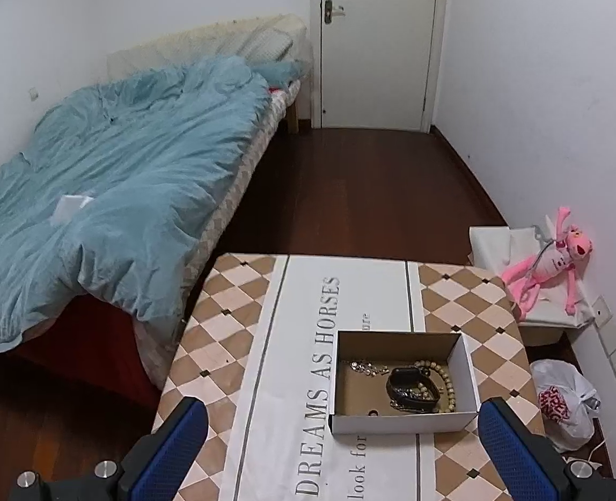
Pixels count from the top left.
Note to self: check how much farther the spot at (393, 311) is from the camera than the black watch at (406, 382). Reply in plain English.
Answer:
About 11.5 centimeters.
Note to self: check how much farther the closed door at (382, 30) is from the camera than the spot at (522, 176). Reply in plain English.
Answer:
About 77.0 centimeters.
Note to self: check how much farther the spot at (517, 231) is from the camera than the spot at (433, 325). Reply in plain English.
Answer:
About 53.1 centimeters.
